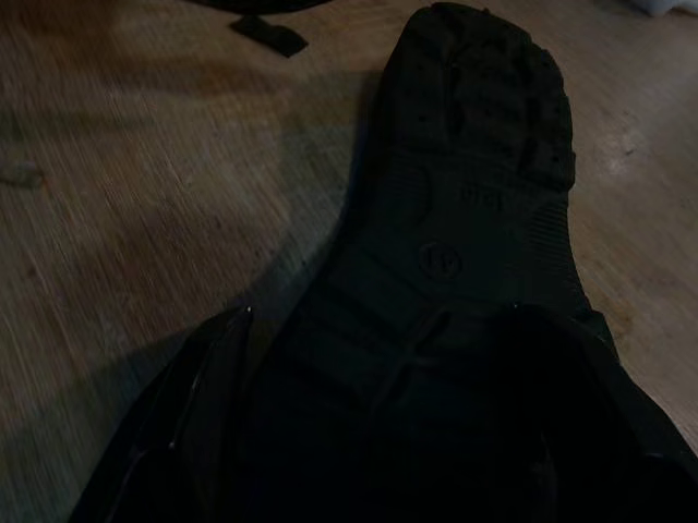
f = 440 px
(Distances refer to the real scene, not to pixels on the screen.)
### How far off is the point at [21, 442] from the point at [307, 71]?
174 millimetres

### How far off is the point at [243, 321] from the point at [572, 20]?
324 millimetres

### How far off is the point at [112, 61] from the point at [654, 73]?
319 millimetres

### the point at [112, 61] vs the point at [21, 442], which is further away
the point at [112, 61]

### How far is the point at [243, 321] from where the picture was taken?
100 millimetres

